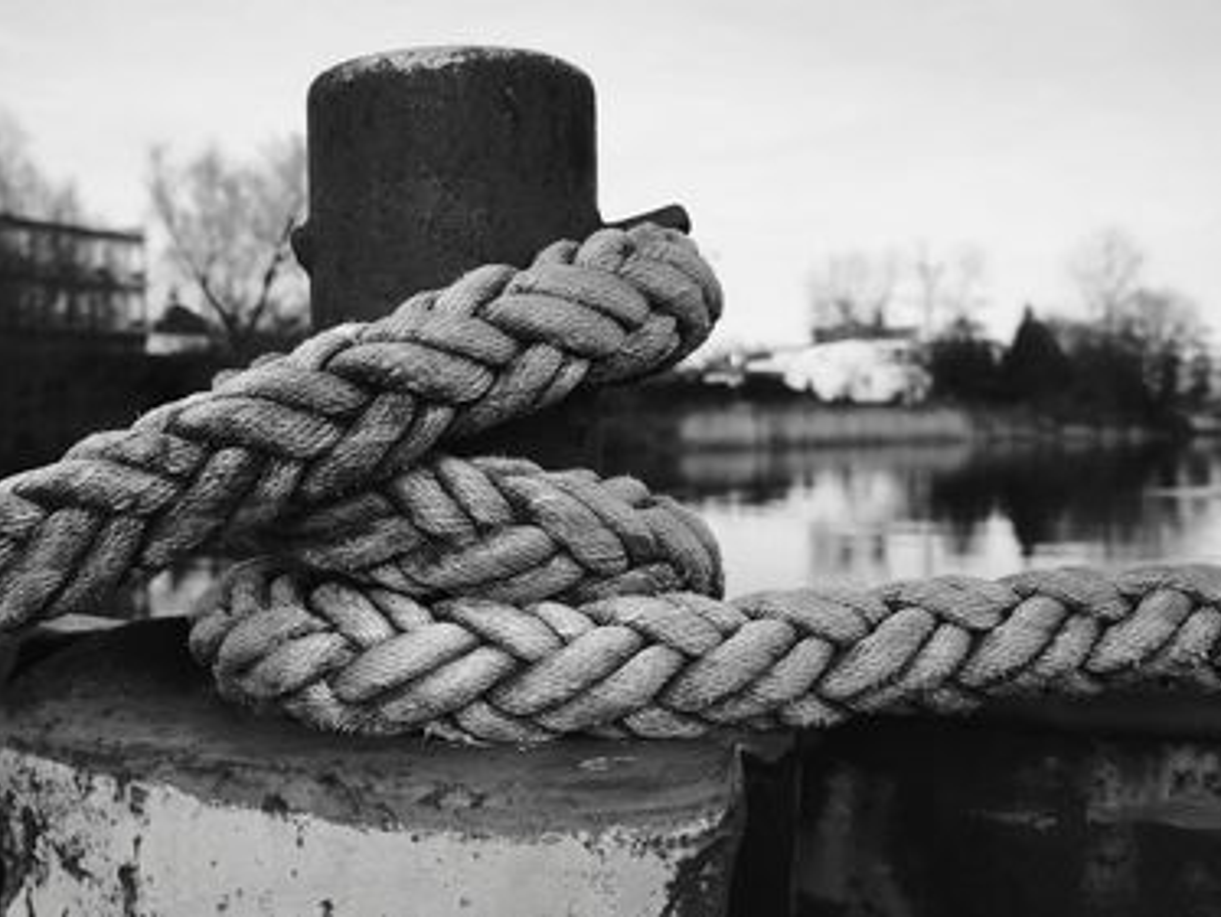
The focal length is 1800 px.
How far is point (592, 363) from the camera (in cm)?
94.2
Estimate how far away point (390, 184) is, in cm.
95.5
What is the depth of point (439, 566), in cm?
93.8
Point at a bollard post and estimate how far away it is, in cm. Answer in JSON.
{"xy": [452, 194], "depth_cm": 95.4}
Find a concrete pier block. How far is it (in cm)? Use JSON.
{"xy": [328, 804], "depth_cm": 92.3}
